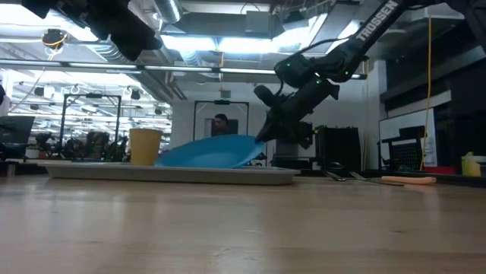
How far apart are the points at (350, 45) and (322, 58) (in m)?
0.06
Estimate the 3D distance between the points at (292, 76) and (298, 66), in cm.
2.6
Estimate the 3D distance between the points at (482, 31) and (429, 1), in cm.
12.7
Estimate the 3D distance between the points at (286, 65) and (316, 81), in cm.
8.4
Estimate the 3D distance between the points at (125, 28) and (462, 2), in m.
0.57
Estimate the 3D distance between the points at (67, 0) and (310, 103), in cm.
45.4
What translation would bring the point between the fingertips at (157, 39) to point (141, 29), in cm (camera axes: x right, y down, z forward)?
-1.6, -0.8, -1.9
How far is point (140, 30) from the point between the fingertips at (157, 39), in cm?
2.6
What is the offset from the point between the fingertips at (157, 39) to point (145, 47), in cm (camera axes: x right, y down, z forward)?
-2.5, 0.5, 1.8
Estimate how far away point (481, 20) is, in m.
0.41
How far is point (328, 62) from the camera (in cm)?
52.2
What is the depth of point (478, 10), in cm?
41.7
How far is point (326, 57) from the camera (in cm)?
52.8
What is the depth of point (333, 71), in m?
0.53
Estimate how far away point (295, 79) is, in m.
0.58
